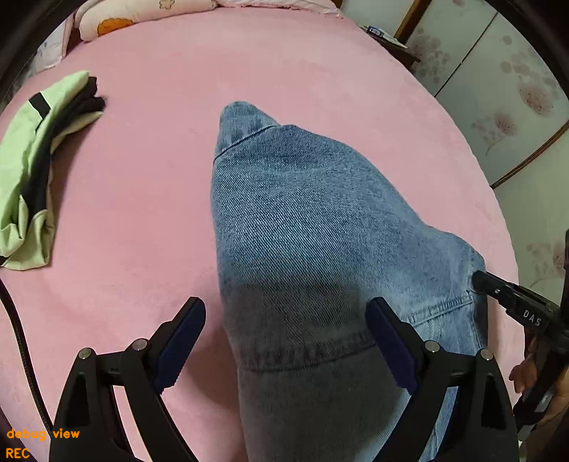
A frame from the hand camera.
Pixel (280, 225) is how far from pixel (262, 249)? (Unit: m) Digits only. 0.016
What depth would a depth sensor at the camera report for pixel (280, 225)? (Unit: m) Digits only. 0.114
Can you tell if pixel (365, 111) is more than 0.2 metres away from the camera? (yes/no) Yes.
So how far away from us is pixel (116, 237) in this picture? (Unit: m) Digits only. 0.162
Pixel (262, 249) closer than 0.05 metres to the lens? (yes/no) No.
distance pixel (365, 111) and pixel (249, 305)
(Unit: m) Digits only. 0.358
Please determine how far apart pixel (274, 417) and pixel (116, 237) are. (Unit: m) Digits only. 0.195
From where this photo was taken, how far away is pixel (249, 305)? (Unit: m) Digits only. 0.104
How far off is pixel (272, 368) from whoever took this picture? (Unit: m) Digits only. 0.094
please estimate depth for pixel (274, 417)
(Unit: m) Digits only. 0.085
